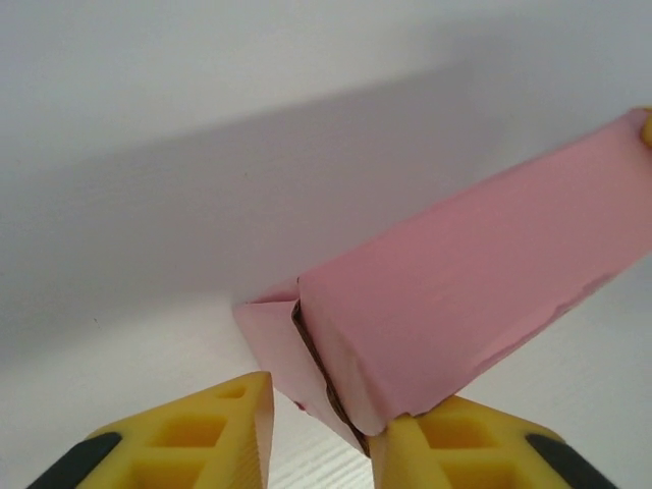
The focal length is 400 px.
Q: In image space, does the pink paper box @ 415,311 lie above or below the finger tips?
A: Above.
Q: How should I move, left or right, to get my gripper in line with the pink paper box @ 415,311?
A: Right.
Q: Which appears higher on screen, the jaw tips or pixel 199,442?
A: The jaw tips.
